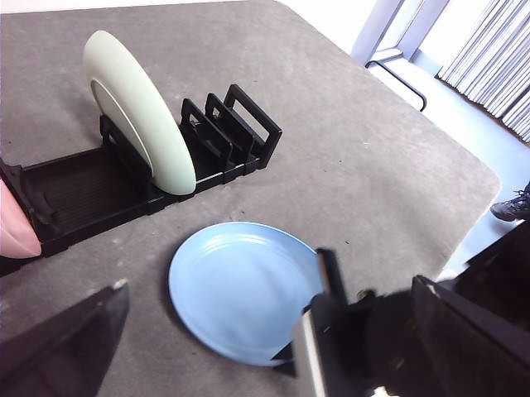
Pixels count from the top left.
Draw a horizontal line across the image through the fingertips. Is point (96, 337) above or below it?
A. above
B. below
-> B.
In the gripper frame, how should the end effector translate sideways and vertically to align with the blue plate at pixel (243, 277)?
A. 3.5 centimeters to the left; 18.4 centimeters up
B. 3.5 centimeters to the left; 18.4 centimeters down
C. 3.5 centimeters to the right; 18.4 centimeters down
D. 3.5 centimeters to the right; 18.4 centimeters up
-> B.
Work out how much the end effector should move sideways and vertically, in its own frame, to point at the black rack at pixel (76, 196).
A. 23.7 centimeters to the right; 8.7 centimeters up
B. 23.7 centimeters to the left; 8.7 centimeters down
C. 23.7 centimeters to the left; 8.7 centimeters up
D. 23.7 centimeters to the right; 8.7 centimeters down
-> B.
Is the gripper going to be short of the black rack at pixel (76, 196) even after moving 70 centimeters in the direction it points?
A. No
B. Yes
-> A.
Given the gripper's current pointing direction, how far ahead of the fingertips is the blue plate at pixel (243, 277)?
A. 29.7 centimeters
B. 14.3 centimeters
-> A.
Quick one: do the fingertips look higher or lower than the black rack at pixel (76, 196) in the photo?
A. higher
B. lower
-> B.
